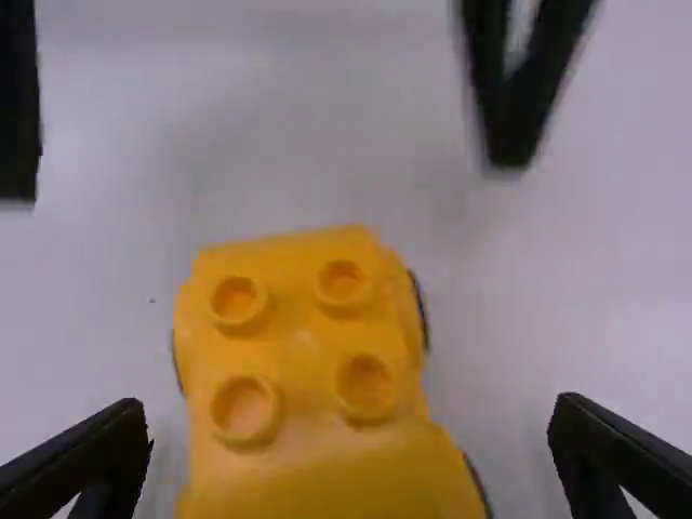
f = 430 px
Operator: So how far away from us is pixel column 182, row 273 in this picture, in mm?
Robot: Approx. 140mm
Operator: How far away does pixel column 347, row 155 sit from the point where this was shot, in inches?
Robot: Approx. 6.8in
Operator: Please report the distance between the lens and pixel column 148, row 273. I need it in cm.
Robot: Approx. 14.0cm
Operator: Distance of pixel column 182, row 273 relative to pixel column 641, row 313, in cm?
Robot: Approx. 14.9cm
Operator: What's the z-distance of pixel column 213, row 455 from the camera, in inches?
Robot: Approx. 2.6in
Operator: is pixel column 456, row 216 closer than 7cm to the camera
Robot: No
